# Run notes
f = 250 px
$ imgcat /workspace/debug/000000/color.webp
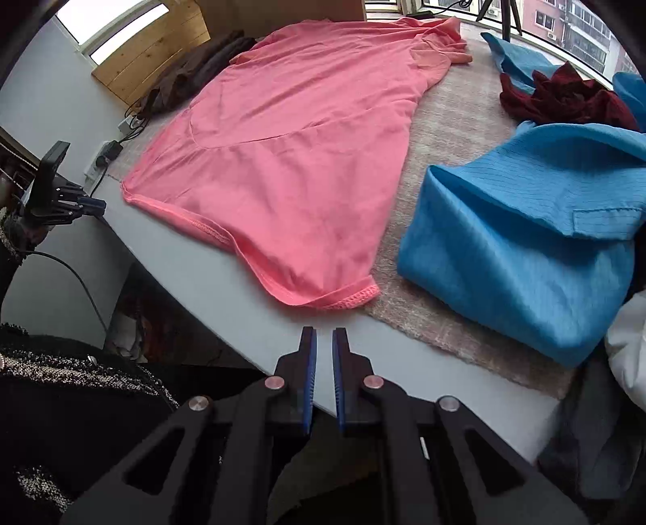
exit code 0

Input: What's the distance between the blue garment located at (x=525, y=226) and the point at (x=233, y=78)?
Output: 49.9cm
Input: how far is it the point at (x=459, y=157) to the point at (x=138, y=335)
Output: 113.9cm
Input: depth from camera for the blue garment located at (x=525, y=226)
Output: 11.5cm
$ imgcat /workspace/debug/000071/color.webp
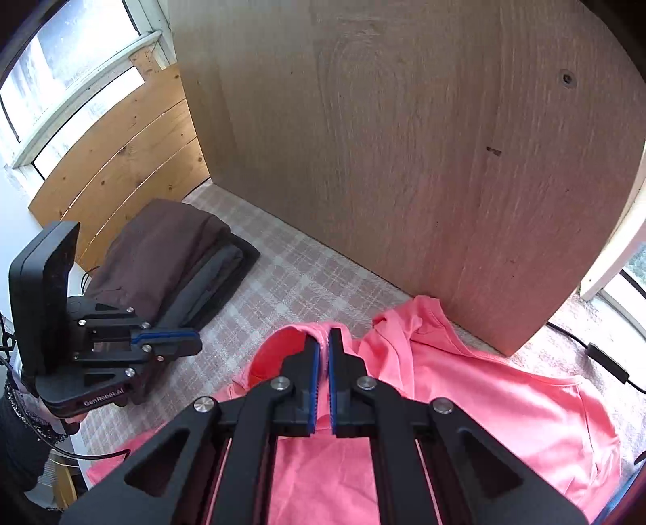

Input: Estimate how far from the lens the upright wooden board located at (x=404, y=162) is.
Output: 14.3cm
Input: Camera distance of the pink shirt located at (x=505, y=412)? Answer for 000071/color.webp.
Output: 13.7cm
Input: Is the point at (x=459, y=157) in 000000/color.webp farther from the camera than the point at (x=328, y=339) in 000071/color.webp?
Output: yep
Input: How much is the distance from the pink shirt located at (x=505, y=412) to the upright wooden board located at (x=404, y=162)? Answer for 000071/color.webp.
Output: 21.2cm
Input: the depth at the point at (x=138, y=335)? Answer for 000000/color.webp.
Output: 78.4cm
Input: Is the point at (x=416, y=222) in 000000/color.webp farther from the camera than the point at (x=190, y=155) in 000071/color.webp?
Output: nope
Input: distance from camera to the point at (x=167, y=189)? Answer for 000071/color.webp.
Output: 42.8cm
